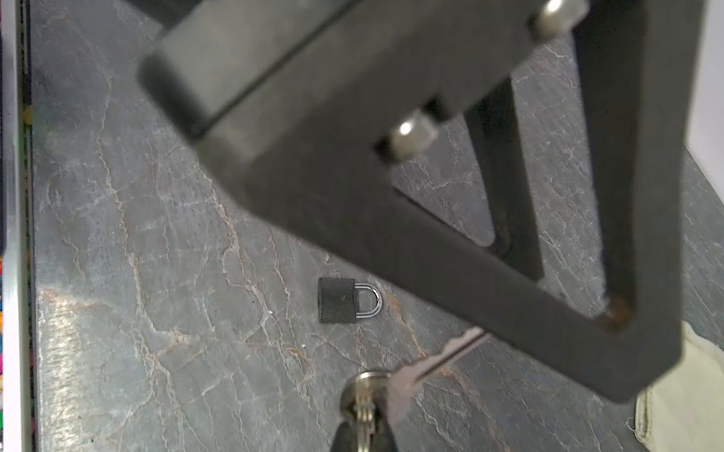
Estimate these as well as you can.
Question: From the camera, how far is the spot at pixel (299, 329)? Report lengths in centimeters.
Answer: The spot at pixel (299, 329) sits about 30.6 centimeters away.

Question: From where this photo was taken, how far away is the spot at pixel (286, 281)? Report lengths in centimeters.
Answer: About 31.8 centimeters.

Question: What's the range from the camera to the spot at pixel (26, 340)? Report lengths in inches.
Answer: Somewhere near 10.4 inches.

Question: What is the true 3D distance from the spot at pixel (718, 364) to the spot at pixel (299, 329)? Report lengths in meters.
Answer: Roughly 0.394 meters in a straight line.

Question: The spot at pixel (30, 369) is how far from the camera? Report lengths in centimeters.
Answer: It's about 26.3 centimeters away.

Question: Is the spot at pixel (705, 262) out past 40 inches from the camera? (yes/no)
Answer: No.

